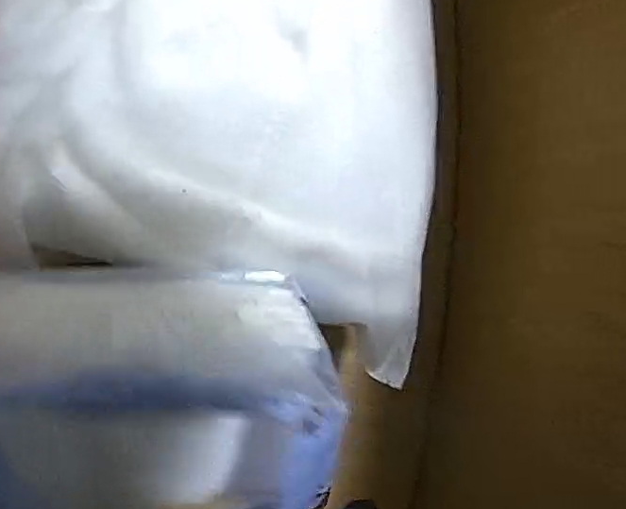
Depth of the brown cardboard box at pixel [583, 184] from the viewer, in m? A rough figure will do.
0.12m
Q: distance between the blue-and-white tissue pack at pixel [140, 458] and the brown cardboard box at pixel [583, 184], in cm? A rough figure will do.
11cm
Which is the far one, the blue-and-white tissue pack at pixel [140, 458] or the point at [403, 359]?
The point at [403, 359]
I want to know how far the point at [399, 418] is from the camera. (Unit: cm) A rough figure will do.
17cm
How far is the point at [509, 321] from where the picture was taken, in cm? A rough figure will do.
14cm
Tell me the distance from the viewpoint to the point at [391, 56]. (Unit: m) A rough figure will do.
0.11m
